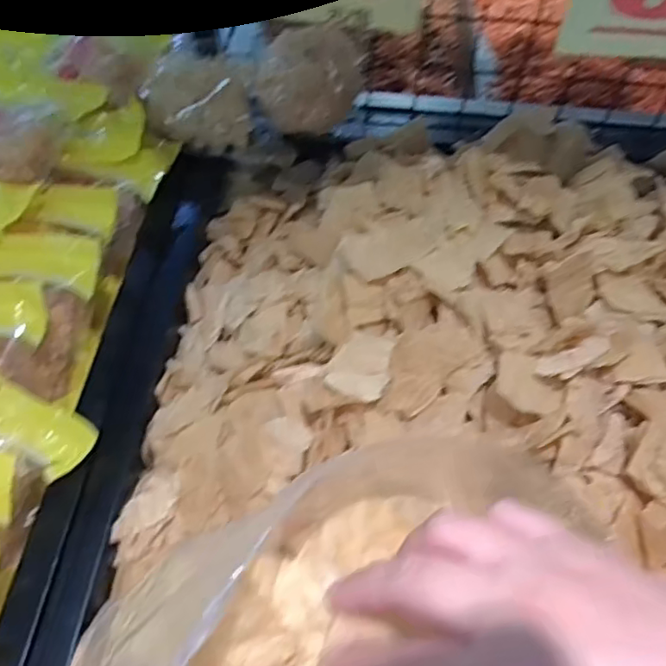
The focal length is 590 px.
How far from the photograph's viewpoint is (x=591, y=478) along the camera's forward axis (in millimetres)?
415

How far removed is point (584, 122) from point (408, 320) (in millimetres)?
469

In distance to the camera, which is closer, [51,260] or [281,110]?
[51,260]

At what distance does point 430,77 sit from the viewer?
0.897 metres

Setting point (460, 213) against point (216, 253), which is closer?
point (460, 213)

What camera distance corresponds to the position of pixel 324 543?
0.280 meters

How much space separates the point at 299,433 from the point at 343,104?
44.4 cm

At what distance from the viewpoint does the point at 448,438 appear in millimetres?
427

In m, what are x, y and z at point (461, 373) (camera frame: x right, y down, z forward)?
(0.103, 0.032, 0.470)

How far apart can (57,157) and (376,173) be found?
34.5cm

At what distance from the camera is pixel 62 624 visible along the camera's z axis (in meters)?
0.432

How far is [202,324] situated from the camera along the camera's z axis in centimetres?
59.8

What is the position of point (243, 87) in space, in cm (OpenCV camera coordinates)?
(-10.5, -29.0, 69.3)

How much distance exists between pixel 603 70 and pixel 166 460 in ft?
2.505

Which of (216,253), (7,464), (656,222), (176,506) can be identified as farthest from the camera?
(216,253)

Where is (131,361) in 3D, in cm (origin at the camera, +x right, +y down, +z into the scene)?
(-19.1, 2.7, 55.6)

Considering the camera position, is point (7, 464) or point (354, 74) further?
point (354, 74)

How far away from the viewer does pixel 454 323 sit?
1.562 feet

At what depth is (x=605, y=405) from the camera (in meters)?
0.453

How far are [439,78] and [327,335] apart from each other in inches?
22.49

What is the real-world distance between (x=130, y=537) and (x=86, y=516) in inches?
1.59

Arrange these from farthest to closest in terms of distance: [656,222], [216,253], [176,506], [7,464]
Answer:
[216,253], [656,222], [176,506], [7,464]

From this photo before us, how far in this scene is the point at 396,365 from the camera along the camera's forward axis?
469 mm
